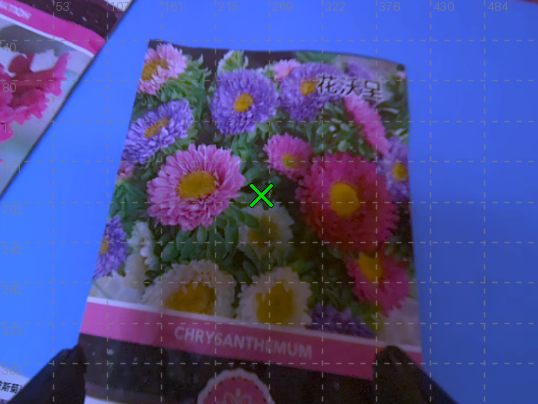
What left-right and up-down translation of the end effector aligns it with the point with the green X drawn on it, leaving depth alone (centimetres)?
Right 1 centimetre / up 2 centimetres
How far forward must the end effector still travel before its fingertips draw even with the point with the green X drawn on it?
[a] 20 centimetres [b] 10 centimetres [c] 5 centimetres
[c]
